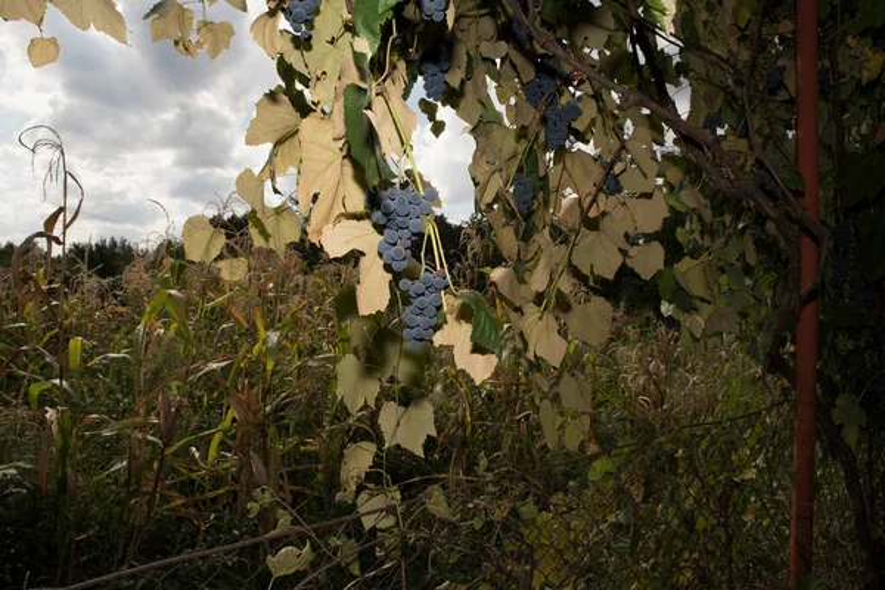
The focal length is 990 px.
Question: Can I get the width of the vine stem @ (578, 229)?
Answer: 0.5 centimeters.

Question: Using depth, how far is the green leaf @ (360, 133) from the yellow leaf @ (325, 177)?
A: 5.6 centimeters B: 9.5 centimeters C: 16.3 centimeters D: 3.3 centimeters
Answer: B

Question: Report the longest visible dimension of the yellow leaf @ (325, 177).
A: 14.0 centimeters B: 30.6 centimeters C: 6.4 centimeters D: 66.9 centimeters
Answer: A

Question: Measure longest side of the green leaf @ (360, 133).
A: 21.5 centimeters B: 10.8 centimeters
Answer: B

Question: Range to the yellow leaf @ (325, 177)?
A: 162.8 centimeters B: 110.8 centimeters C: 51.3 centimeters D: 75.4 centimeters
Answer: B

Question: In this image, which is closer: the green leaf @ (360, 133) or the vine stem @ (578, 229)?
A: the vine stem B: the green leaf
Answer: B

